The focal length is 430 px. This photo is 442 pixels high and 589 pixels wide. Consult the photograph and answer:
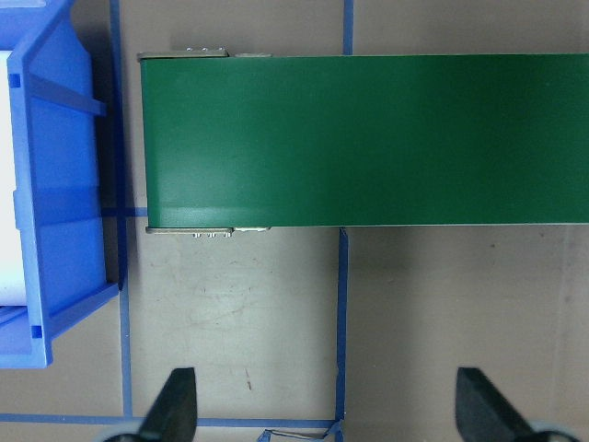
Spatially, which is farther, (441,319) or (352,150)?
(441,319)

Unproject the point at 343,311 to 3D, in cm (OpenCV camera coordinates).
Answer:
(5.1, 9.8, 46.9)

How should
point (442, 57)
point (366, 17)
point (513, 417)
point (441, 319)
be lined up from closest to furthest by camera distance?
point (513, 417)
point (442, 57)
point (366, 17)
point (441, 319)

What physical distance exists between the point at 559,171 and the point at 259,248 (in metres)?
0.297

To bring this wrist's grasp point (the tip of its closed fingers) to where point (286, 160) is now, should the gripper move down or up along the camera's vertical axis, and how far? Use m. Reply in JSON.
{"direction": "up", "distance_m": 0.113}

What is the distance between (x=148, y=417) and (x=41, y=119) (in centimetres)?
31.5

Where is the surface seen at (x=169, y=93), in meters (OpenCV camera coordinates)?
(-0.113, -0.115, 0.379)

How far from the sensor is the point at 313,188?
1.269 feet

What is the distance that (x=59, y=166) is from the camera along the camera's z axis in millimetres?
374

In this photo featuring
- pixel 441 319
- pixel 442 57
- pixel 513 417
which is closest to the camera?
pixel 513 417

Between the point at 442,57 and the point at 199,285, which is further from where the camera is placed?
the point at 199,285

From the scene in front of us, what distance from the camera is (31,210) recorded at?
323 millimetres

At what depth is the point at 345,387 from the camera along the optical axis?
18.81 inches

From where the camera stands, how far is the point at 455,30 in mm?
436

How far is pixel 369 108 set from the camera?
1.244 ft

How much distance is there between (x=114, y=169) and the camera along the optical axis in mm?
455

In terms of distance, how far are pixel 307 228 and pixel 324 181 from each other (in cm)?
8.6

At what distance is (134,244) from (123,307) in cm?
7.2

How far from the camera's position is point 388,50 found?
43.9 cm

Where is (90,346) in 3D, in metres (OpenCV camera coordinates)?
(-0.230, 0.138, 0.476)

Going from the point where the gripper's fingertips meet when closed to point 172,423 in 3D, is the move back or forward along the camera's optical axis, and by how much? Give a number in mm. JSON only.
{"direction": "back", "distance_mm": 43}

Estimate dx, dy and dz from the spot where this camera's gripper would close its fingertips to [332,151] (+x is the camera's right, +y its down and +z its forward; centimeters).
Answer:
(2.0, -12.1, 22.3)

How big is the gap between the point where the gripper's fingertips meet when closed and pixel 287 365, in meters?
0.332

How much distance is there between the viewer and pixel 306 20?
43.7cm

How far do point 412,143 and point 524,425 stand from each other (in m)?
0.301

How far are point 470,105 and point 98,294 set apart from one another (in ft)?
1.299
